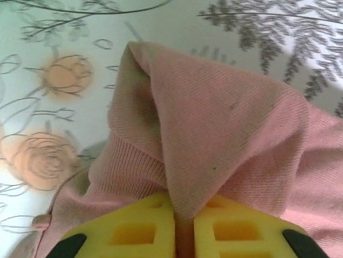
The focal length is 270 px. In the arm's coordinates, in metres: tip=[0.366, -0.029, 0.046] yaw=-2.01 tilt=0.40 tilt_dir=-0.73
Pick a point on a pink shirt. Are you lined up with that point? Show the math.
Pink shirt: at (232, 123)
Where the gripper would land: (184, 202)
Gap right in the image ≈ 0.016 m
Gap up in the image ≈ 0.027 m
Image right, in the arm's axes = (cos(yaw), sin(yaw)) = (cos(-2.01), sin(-2.01)) = (-0.425, -0.905)
Image up, in the arm's axes = (-sin(yaw), cos(yaw)) = (0.905, -0.425)
Move = gap right * image right + gap up * image up = 0.016 * (-0.425, -0.905) + 0.027 * (0.905, -0.425) = (0.018, -0.026) m
Goal = tip + move = (0.366, -0.029) + (0.018, -0.026) = (0.384, -0.055) m
Distance to move = sqrt(0.018^2 + (-0.026)^2) = 0.032 m
Lined up (within 0.02 m)? 0.032 >= 0.02, so no
